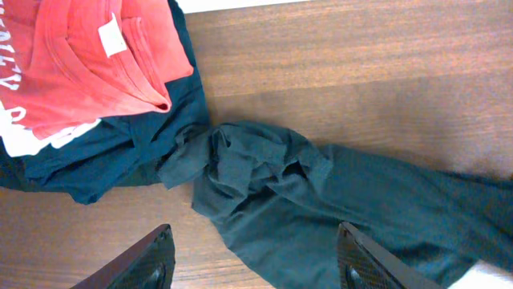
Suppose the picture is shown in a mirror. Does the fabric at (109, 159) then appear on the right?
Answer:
yes
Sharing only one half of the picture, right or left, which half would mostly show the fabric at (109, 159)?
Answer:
left
